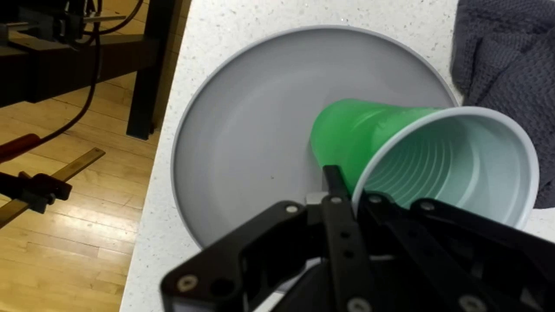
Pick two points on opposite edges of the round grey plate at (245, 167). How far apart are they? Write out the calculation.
Actual span ≈ 22.6 cm
Edge pixels: (173, 191), (400, 44)
Span in the image = √((400 - 173)² + (191 - 44)²) = 270 px
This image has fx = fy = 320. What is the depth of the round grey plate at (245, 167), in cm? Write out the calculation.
Depth = focal length · actual span / span in the image = 320 · 22.6 / 270 = 26.8 cm
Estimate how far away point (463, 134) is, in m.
0.166
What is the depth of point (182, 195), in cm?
28.9
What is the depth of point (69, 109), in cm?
112.2
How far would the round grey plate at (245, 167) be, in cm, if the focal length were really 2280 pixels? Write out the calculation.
Depth = focal length · actual span / span in the image = 2280 · 22.6 / 270 = 190.8 cm
